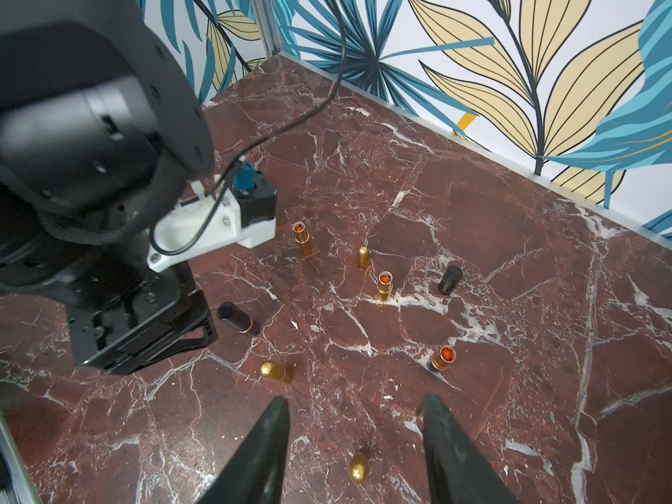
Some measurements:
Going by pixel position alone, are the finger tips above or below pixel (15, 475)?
above

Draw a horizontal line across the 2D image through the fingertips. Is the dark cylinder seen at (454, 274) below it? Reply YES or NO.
NO

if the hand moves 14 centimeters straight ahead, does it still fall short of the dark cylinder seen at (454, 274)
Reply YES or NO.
YES

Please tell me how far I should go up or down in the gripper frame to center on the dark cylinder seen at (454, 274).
9.5 centimeters down

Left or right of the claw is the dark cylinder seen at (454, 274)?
right

